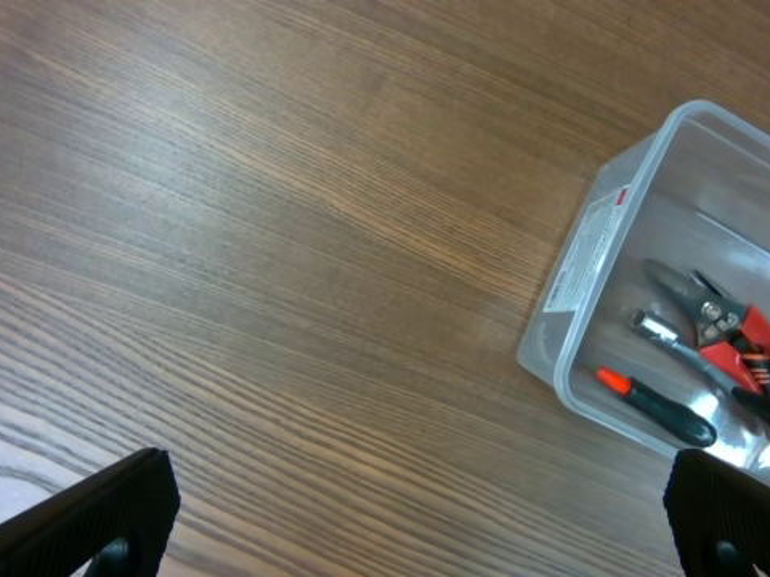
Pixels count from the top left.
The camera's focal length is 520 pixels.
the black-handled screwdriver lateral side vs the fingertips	Right
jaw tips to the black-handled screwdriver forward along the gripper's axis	216 mm
